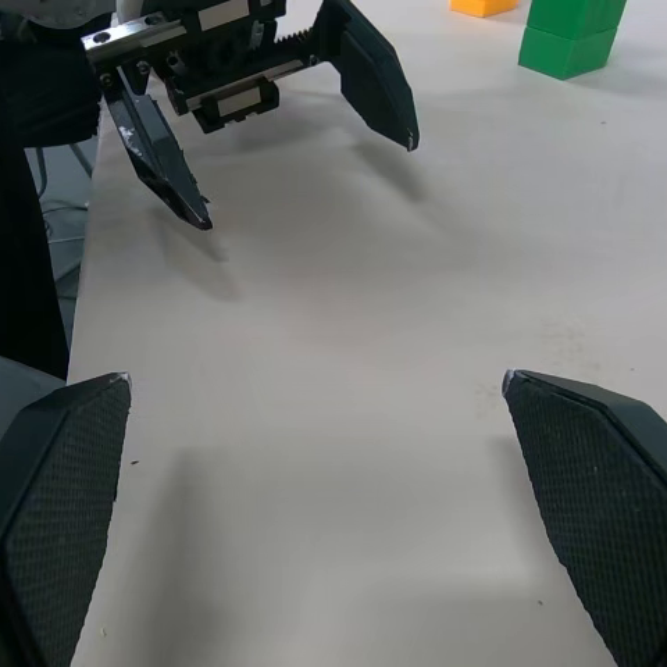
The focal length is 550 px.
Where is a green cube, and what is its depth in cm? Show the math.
Pixel: (571, 31)
Edge pixels: (520, 52), (609, 53)
Size in pixels = √((609 − 520)² + (53 − 52)²) = 89 px
Real size ≈ 4.2 cm
Depth = focal length × real size / size in pixels = 550 × 4.2 / 89 = 26.0 cm
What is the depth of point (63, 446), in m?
0.070
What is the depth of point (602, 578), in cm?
7.2
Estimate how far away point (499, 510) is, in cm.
11.3
